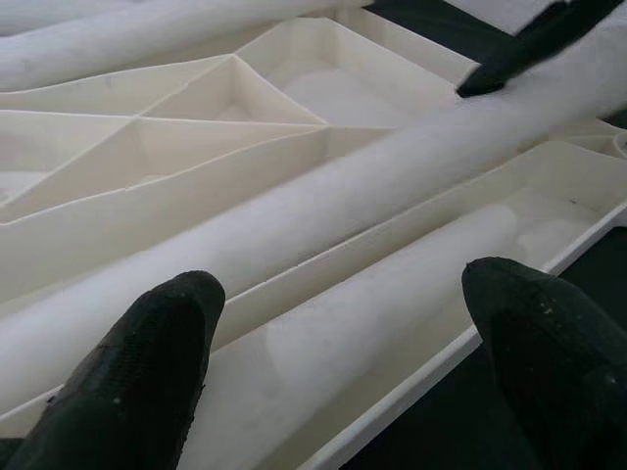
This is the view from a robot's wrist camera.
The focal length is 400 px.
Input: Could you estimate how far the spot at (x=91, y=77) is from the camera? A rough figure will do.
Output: 213 mm
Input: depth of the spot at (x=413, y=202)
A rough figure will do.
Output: 163 mm
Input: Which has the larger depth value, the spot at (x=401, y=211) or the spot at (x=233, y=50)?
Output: the spot at (x=233, y=50)
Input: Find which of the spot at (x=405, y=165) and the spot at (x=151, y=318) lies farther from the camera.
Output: the spot at (x=405, y=165)
